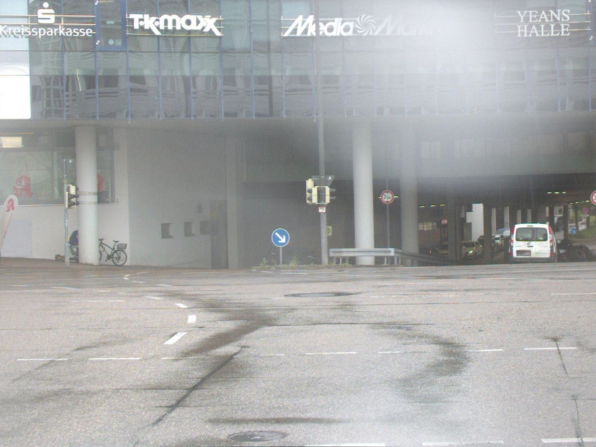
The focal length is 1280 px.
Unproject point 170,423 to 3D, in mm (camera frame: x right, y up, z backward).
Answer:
(-826, -1289, -8277)

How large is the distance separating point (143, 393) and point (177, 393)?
0.26m

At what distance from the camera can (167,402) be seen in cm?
941

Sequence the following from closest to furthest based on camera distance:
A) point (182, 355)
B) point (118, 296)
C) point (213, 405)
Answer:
point (213, 405)
point (182, 355)
point (118, 296)

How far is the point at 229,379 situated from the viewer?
34.4 feet

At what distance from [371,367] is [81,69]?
3748cm

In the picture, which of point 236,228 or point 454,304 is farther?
point 236,228

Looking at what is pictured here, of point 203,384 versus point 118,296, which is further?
point 118,296

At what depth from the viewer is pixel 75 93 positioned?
46880 mm

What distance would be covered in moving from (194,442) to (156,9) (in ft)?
144

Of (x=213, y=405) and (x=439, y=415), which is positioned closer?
(x=439, y=415)

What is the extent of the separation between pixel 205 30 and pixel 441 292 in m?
28.6

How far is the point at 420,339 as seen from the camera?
13.5 metres

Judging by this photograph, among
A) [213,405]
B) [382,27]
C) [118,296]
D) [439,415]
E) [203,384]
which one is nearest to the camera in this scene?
[439,415]

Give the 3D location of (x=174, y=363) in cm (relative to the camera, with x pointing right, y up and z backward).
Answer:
(-115, -130, -1191)

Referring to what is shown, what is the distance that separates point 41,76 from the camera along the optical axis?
46.6 metres

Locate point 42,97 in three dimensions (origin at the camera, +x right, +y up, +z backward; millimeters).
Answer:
(-9338, 4590, -46515)

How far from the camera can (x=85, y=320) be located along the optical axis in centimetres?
1692

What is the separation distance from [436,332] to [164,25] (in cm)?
3496

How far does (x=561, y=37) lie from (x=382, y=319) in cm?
3573

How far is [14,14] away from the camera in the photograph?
4615cm

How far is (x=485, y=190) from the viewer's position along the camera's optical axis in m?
70.5

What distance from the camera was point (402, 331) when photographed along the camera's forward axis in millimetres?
14402
